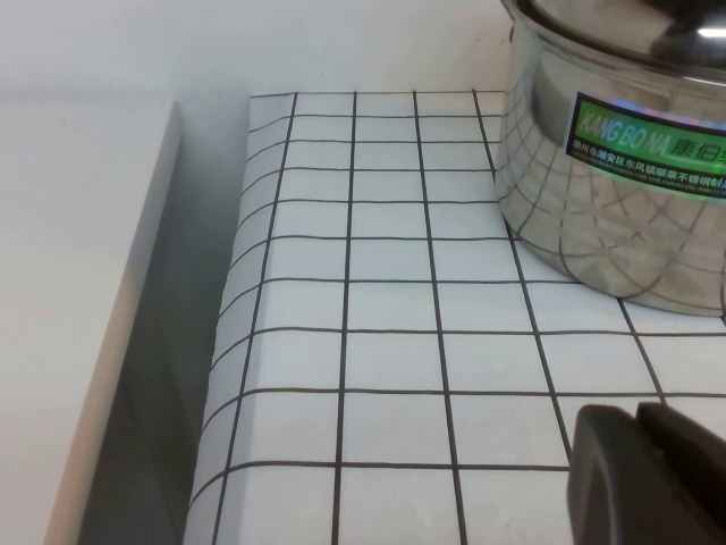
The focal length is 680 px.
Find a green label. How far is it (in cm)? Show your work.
Location: (676, 156)
Opposite edges: (643, 183), (658, 117)
Apparent size = sqrt((658 - 643)^2 + (183 - 117)^2) = 68 px
Physical size: about 3.1 cm
Distance = focal length * physical size / apparent size = 680 * 3.1 / 68 = 31.0 cm
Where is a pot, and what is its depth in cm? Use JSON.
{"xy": [610, 159], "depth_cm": 31.3}
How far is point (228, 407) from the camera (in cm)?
29.5
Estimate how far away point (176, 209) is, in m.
0.568
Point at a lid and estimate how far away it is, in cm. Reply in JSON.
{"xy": [674, 33], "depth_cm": 27.5}
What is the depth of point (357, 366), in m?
0.307
